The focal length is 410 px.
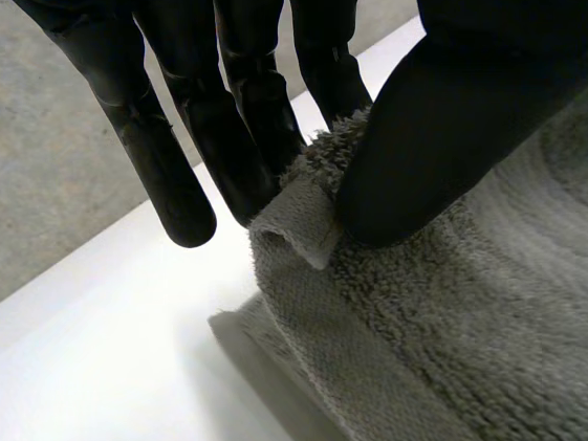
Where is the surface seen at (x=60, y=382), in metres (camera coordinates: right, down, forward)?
(-0.158, 0.110, 0.278)

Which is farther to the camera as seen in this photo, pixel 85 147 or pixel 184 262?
pixel 85 147

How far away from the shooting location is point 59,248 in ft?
1.74

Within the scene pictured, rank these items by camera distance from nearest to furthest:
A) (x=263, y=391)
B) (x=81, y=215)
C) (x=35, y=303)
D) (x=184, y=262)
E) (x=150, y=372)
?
(x=263, y=391) < (x=150, y=372) < (x=184, y=262) < (x=35, y=303) < (x=81, y=215)

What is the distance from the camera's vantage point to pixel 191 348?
0.784ft

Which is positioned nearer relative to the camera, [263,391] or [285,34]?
[263,391]

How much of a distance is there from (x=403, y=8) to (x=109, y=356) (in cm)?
69.6

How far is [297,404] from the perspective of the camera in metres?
0.17

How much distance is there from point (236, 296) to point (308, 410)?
0.11 m

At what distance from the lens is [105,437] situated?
212mm

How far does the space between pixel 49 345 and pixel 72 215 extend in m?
0.24

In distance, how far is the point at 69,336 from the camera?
0.33 m

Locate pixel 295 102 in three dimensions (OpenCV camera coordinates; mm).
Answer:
(2, -177, 622)

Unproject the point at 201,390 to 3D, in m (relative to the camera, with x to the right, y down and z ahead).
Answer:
(-0.046, 0.086, 0.207)

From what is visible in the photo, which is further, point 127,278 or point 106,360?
point 127,278

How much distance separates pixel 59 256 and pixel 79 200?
0.08 metres

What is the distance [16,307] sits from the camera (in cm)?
46.0

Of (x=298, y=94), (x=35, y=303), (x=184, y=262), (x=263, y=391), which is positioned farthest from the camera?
(x=298, y=94)

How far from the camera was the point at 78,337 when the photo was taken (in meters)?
0.32

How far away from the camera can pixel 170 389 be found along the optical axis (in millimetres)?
219

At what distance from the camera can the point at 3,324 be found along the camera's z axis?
1.421 feet

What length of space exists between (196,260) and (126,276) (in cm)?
8.8

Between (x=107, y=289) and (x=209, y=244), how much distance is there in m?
0.11
